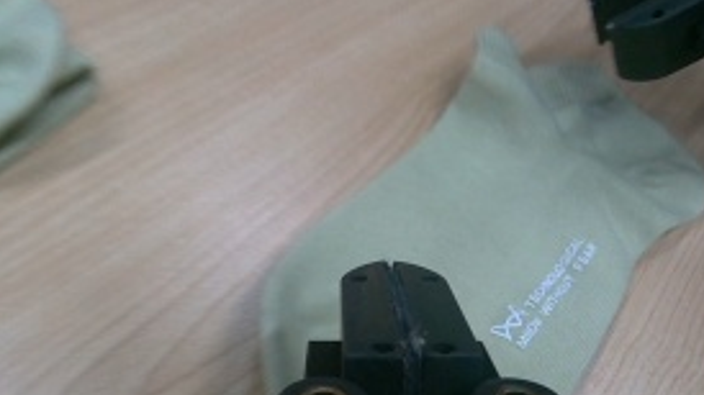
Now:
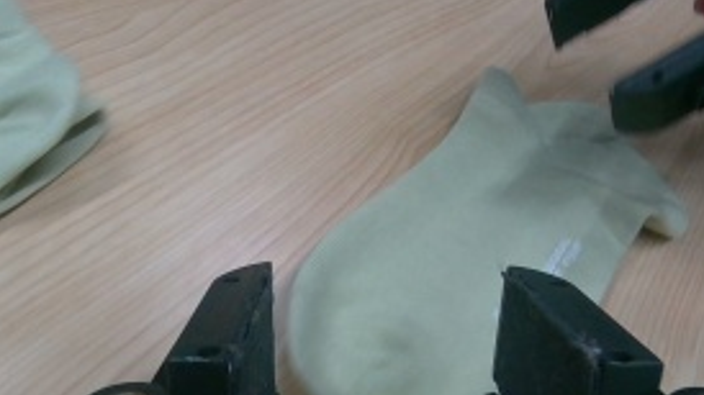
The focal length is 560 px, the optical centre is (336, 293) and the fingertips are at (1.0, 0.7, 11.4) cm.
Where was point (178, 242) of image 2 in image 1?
[171, 214]
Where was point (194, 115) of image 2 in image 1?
[194, 73]
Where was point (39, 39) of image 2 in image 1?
out of view
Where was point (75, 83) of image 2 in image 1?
[58, 35]
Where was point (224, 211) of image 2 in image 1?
[223, 181]
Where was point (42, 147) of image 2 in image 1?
[20, 107]
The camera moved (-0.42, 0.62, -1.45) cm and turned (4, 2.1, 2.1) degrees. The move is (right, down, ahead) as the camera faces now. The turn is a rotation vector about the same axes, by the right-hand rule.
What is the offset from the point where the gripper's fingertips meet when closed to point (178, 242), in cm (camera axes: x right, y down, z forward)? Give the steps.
In image 1: (171, 214)
Lens distortion: small
Without the rotation = (171, 214) rotated by (-4, -2.1, -2.1) degrees = (148, 259)
Shift in x = 148 - 178 = -30 px
Pixels from centre = 148 - 336 = -188 px
Depth = (focal length · move right - pixels from centre · move ahead) / shift = (560 · (-0.42) - (-188) · (-1.45)) / (-30) = (-235.2 - 272.6) / (-30) = -507.8 / (-30) = 16.9 cm
Right of the camera = (x - centre x) · depth / focal length = (178 - 336) · 16.9 / 560 = -4.8 cm
Down from the camera = (y - centre y) · depth / focal length = (242 - 293) · 16.9 / 560 = -1.5 cm
Offset = (right, down, depth) - fingertips = (-4.8, -1.5, 16.9) - (1.0, 0.7, 11.4) = (-5.8, -2.2, 5.5) cm
Between the fingers? no
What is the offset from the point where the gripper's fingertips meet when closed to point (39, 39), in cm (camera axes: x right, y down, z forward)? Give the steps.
In image 1: out of view, so can't triangulate
Depth ≈ 17.5 cm
Right of the camera = (x - centre x) · depth / focal length = (39 - 336) · 17.5 / 560 = -9.3 cm
Down from the camera = (y - centre y) · depth / focal length = (39 - 293) · 17.5 / 560 = -7.9 cm
Offset = (right, down, depth) - fingertips = (-9.3, -7.9, 17.5) - (1.0, 0.7, 11.4) = (-10.3, -8.6, 6.1) cm
Between the fingers? no
